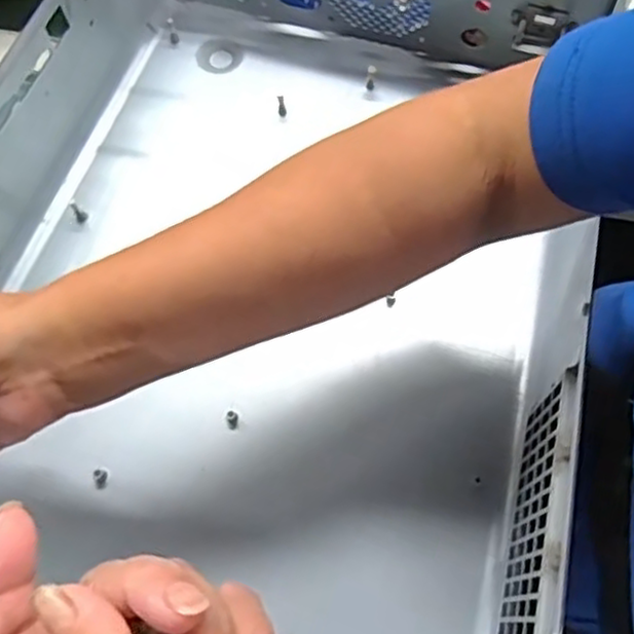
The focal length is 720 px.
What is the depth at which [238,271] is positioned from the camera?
28.4cm

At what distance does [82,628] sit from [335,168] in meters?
0.171

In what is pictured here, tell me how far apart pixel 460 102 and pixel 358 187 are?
0.054 m

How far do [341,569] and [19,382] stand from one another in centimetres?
19.1

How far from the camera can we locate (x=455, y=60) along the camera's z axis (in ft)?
1.654

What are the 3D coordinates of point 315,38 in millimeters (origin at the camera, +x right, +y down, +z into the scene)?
(-1, -212, 514)

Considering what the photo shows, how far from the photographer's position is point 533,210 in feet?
0.943

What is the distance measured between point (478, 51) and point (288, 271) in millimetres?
300

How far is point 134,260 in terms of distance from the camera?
0.295m

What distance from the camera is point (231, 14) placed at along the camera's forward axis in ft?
1.711

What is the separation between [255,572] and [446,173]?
23.3cm

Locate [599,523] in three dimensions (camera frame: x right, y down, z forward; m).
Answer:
(0.137, 0.096, 0.363)

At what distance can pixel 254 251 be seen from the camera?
28.1 cm

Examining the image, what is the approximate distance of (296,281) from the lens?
0.288m

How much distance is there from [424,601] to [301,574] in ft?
0.206

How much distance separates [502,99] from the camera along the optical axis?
26.5cm

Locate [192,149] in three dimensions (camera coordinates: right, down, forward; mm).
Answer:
(-85, -118, 487)

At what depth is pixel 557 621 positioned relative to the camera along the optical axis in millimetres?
283
